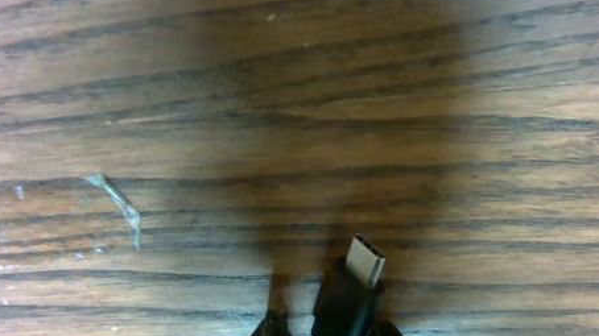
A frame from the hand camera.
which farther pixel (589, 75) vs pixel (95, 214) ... pixel (95, 214)
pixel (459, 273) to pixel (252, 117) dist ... 5.4 centimetres
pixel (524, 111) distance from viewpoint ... 7.6 centimetres
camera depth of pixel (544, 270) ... 8.6 centimetres
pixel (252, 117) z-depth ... 8.3 centimetres
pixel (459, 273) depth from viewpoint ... 8.9 centimetres
